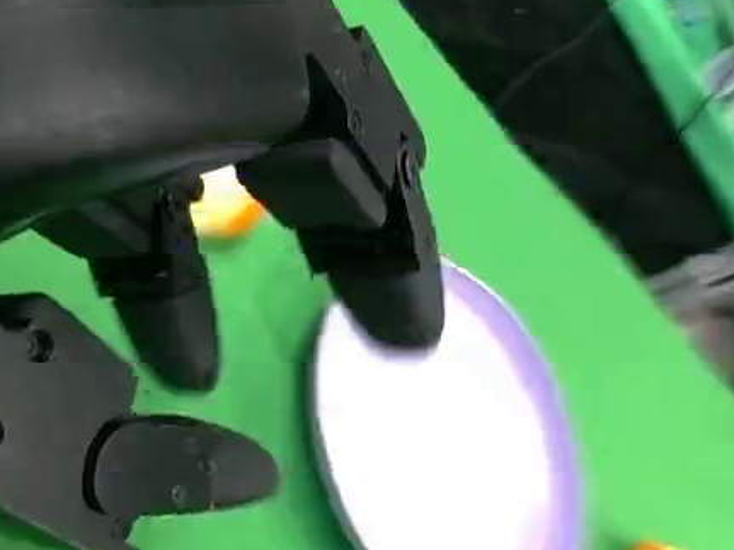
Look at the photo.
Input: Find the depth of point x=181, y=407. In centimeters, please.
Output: 25.7
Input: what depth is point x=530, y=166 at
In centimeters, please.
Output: 59.2
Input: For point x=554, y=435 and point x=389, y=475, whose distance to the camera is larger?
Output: point x=554, y=435
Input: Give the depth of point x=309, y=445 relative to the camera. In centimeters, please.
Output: 29.4
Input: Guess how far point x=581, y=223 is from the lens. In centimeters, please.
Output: 61.8
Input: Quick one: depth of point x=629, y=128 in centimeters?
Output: 88.1
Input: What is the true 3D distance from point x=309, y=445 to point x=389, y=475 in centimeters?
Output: 4.7
